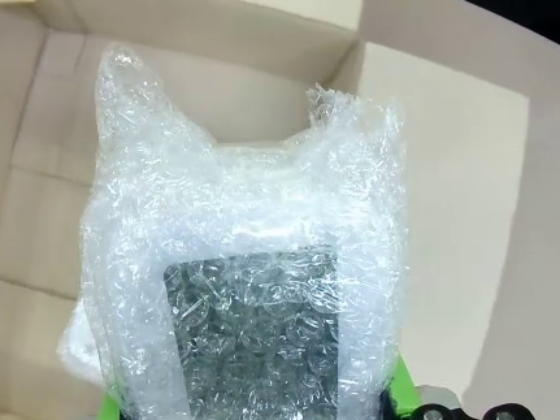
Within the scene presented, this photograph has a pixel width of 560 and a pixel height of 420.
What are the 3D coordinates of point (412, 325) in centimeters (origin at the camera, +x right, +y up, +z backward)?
(8.2, -7.0, -27.5)

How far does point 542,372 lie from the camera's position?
403mm

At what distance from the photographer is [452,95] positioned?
278 millimetres

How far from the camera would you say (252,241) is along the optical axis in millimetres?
100

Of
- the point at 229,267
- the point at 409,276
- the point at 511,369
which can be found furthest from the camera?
the point at 511,369

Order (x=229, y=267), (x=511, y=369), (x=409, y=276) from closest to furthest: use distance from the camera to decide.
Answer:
(x=229, y=267) < (x=409, y=276) < (x=511, y=369)

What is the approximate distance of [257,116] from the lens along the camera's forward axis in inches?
14.58

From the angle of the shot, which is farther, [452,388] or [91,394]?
[91,394]

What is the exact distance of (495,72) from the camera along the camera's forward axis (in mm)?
396

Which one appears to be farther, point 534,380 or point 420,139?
point 534,380

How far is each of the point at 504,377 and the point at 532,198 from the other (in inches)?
6.72

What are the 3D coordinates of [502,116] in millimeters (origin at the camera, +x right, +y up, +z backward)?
(146, 61, -281)

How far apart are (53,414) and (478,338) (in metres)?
0.347

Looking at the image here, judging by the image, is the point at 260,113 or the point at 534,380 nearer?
the point at 260,113

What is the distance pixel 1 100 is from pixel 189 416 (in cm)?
30.7

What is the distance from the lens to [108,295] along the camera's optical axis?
0.100 m

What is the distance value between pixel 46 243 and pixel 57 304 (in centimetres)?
5.2

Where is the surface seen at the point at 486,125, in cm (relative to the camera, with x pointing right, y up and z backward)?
(13.3, 5.4, -28.0)

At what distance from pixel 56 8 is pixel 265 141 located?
196 mm

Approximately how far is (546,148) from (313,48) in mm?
257

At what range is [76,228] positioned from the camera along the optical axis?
13.96 inches

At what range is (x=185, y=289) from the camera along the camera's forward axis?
0.334 feet

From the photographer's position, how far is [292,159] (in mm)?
105
